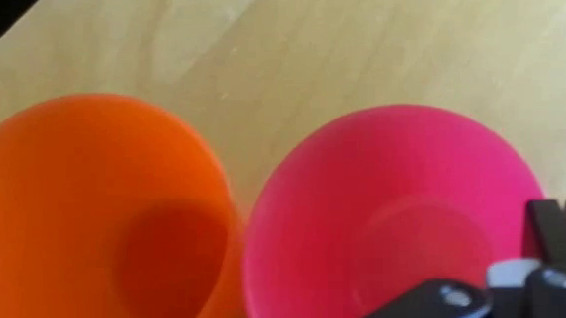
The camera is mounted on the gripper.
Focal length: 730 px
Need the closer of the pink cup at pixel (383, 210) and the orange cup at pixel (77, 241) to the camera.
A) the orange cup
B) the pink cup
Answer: B
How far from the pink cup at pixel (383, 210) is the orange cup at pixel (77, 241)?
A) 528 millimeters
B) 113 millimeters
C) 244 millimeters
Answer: B
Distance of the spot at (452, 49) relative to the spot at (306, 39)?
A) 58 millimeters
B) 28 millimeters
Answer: A
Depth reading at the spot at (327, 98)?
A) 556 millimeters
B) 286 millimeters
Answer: B
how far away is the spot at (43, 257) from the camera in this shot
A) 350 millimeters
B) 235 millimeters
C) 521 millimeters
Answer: B
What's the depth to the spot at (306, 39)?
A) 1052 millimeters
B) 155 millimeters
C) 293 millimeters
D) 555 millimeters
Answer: C
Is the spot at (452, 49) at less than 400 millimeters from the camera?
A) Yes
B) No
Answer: A
